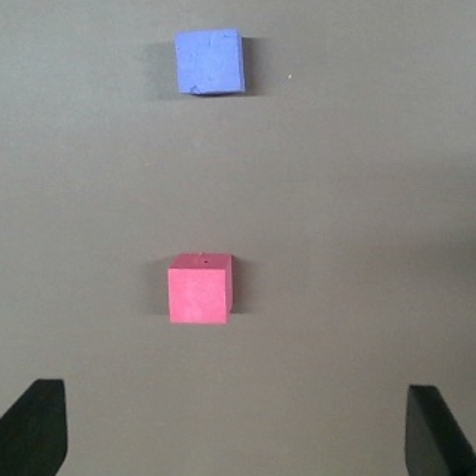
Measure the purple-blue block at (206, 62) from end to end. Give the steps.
Physical size ≈ 6.6 cm
Opposite edges: (177, 64), (244, 60)
Size in pixels = sqrt((244 - 177)^2 + (64 - 60)^2) = 67 px
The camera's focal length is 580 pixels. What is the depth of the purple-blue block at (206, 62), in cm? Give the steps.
Distance from the camera = focal length * physical size / size in pixels = 580 * 6.6 / 67 = 57.1 cm
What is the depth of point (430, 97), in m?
0.618
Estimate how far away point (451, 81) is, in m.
0.615
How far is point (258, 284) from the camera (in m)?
0.657
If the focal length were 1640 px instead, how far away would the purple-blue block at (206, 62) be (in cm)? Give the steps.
Distance from the camera = focal length * physical size / size in pixels = 1640 * 6.6 / 67 = 161.6 cm
